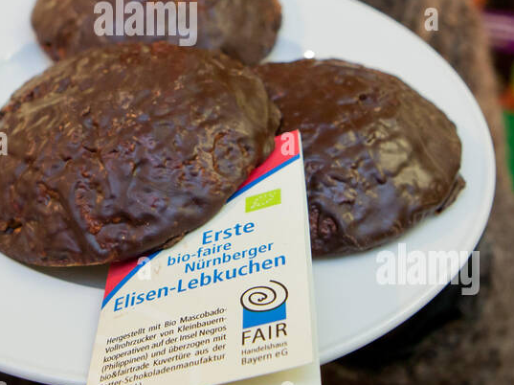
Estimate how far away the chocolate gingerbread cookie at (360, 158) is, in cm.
31.5
